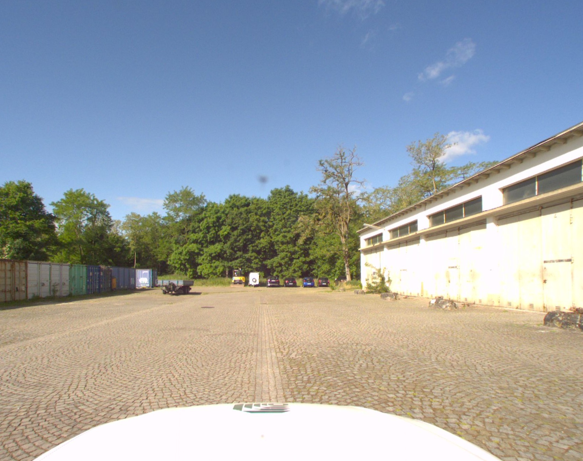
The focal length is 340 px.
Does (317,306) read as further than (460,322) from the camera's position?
Yes

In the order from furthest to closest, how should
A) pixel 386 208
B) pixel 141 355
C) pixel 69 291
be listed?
1. pixel 386 208
2. pixel 69 291
3. pixel 141 355

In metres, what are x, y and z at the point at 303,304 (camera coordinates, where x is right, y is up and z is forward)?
(0.59, -4.20, 19.28)

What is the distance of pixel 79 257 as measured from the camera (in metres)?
53.2

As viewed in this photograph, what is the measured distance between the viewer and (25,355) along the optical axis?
6010 mm

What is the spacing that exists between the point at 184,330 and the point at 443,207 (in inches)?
599

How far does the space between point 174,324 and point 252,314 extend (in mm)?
4152

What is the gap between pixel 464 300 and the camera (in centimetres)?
1701

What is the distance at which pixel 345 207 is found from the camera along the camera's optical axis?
38.9 m

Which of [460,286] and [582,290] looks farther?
[460,286]

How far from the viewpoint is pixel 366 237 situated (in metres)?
31.7

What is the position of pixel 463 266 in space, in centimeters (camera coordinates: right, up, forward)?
(814, -178, 1719)

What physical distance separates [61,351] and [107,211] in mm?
58965

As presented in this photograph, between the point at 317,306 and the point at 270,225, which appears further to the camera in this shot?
the point at 270,225

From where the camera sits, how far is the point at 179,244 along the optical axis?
6634 centimetres

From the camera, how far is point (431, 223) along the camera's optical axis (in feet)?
68.5

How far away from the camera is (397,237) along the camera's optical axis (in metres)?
25.1

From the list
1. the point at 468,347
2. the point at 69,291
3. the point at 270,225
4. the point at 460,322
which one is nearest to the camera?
the point at 468,347

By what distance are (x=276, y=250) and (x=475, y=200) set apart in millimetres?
51299

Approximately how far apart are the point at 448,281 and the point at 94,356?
17.3 m

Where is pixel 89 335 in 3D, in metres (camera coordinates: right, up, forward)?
(-5.65, -2.84, 8.58)

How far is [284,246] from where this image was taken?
6165cm

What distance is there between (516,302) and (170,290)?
24.7 m
